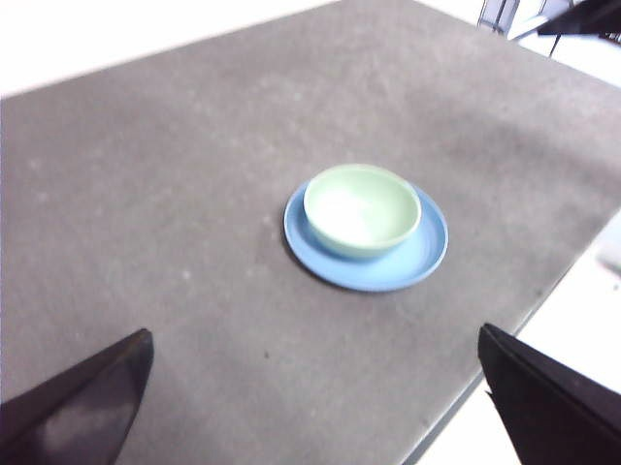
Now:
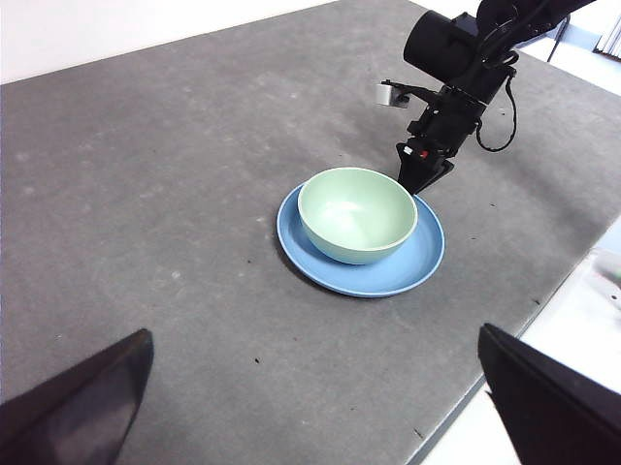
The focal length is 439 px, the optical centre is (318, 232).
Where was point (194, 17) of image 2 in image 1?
[197, 22]
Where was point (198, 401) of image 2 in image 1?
[211, 395]
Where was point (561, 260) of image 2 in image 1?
[563, 252]
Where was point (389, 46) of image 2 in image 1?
[390, 44]
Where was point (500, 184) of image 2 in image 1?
[501, 178]
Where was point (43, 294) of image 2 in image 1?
[59, 295]
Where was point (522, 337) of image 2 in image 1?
[523, 331]
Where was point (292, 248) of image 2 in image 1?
[299, 246]
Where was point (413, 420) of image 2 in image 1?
[419, 410]
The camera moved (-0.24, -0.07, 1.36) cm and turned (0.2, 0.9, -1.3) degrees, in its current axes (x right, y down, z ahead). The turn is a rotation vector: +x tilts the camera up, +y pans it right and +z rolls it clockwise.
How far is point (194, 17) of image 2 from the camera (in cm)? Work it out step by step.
Match in image 1: (197, 22)
Lens distortion: small
Corrected for the turn = (197, 22) rotated by (-0.2, -0.9, 1.3) degrees = (195, 20)
Disparity in y = 20 - 17 = 3 px, too small to triangulate
Depth by eye ≈ 86.4 cm
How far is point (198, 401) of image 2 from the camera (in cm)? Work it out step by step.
Match in image 1: (211, 395)
Lens distortion: small
Corrected for the turn = (211, 395) rotated by (-0.2, -0.9, 1.3) degrees = (200, 395)
Disparity in y = 395 - 401 = -6 px, too small to triangulate
Depth by eye ≈ 38.7 cm
